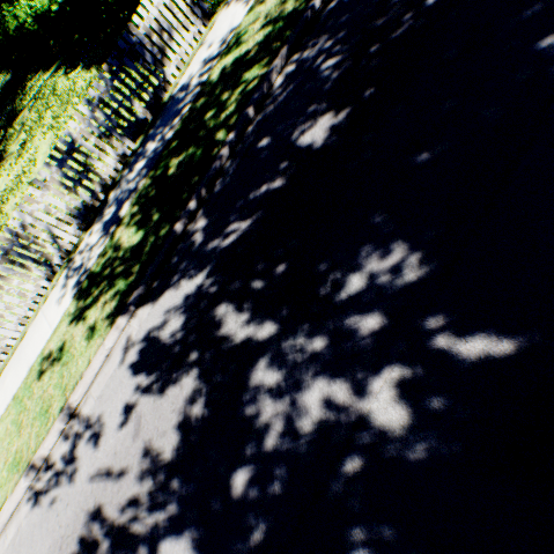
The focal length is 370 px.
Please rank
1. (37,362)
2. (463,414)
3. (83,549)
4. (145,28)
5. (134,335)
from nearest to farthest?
1. (463,414)
2. (83,549)
3. (134,335)
4. (37,362)
5. (145,28)

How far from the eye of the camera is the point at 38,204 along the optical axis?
8.25m

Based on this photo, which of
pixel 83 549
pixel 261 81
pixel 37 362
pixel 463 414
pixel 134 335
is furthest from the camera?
pixel 37 362

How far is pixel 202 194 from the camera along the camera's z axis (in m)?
6.42

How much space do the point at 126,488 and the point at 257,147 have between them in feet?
17.2

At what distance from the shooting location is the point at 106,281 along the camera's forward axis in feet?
23.5

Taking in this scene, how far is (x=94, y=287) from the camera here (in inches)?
291

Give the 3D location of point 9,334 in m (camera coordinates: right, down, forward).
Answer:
(-5.88, 1.34, 8.69)

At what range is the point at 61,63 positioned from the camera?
18293 millimetres

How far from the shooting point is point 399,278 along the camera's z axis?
11.8 feet

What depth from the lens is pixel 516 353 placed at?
270cm

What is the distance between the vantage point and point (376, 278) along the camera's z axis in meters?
3.75

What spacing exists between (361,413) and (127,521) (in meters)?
3.43

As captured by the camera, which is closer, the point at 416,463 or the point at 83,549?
the point at 416,463

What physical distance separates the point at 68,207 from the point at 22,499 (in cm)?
568

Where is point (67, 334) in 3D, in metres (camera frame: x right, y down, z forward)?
(-3.92, 1.13, 7.31)

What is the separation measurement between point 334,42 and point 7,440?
897cm

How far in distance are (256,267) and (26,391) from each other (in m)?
5.71

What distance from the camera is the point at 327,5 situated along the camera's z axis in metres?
6.46

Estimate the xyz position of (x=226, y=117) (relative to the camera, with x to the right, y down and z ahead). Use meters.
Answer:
(-0.84, -2.76, 6.83)

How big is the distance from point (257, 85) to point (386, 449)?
6.05 meters

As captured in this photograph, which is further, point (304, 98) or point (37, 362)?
point (37, 362)

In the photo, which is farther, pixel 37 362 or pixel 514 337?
pixel 37 362
